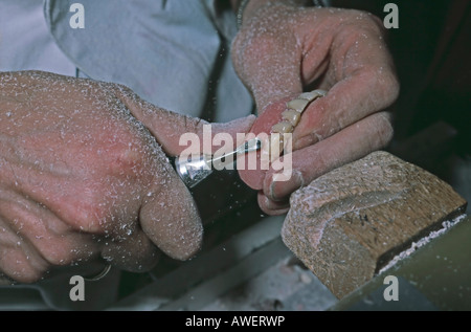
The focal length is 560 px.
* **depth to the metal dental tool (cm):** 29
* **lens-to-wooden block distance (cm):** 26
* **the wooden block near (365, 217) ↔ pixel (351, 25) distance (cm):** 13
